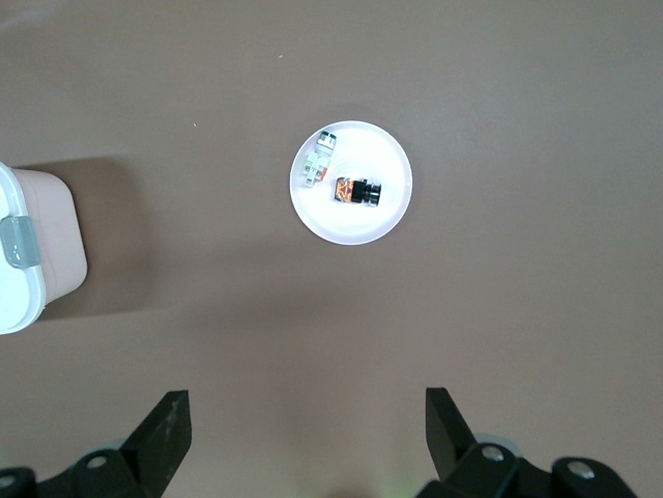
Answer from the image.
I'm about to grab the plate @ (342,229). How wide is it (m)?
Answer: 0.185m wide.
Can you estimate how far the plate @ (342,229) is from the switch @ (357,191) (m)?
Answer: About 0.068m apart.
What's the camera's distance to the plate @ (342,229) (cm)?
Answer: 62.7cm from the camera.
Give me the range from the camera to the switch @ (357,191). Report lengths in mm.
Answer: I'd say 593mm.
